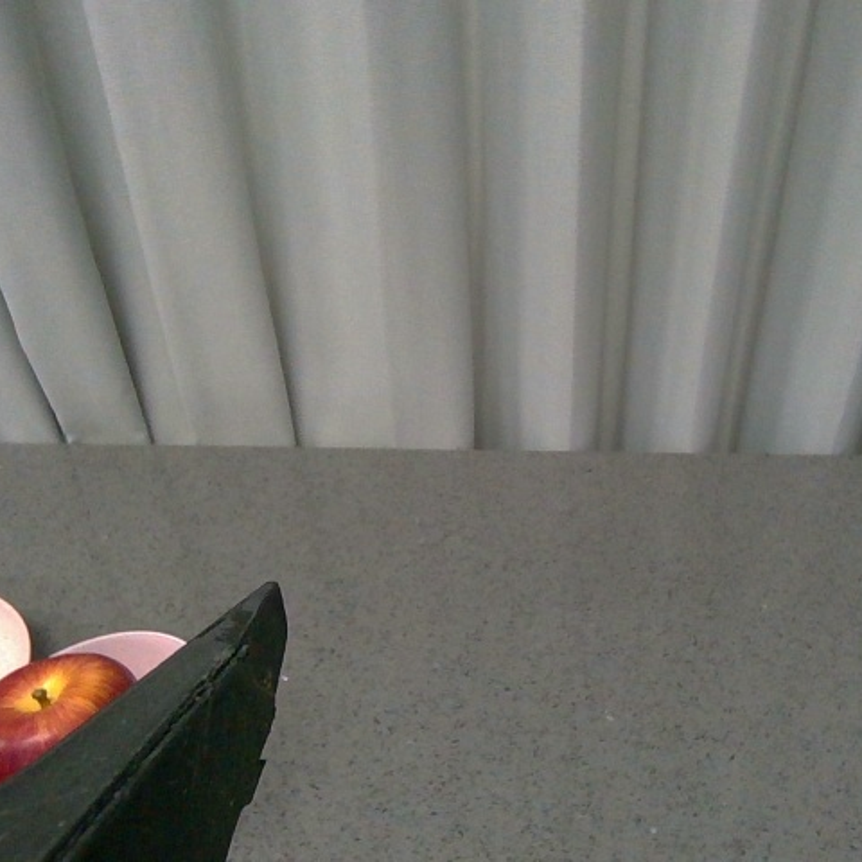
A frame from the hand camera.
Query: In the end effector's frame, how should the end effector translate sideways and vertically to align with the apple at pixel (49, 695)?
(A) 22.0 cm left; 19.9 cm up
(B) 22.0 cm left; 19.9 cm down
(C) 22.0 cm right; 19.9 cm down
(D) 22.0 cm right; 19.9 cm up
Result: (B)
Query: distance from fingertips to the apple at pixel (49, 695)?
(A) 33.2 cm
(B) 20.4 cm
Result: (A)
